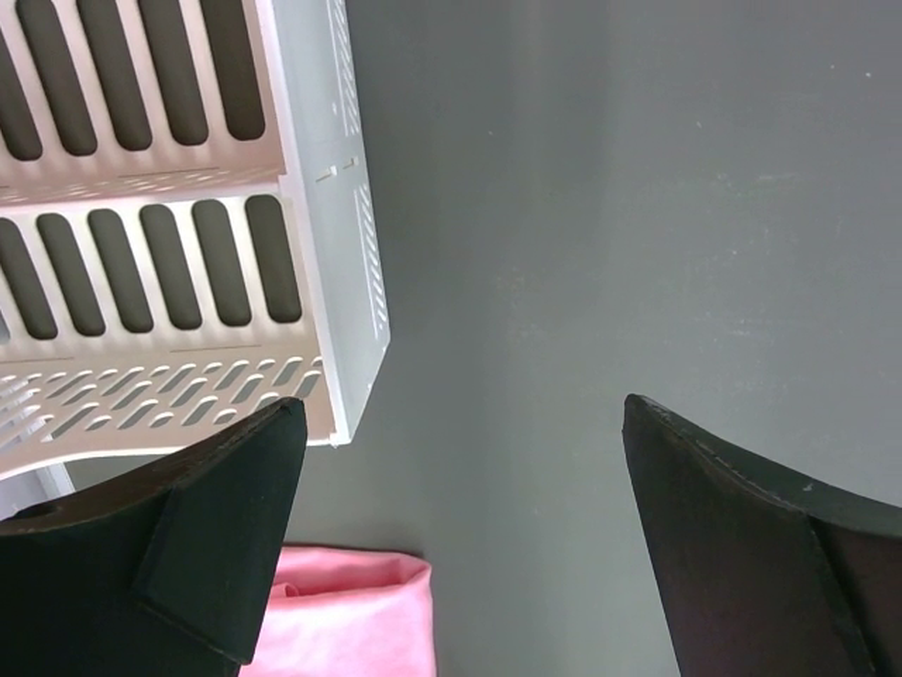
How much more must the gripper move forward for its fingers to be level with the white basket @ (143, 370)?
6.5 centimeters more.

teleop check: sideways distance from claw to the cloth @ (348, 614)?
Something like 6.0 centimeters left.

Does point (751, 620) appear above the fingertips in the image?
No.

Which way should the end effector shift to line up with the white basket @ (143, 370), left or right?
From what I can see, left.

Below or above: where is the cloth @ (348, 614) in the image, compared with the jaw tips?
The cloth @ (348, 614) appears below the jaw tips in the image.

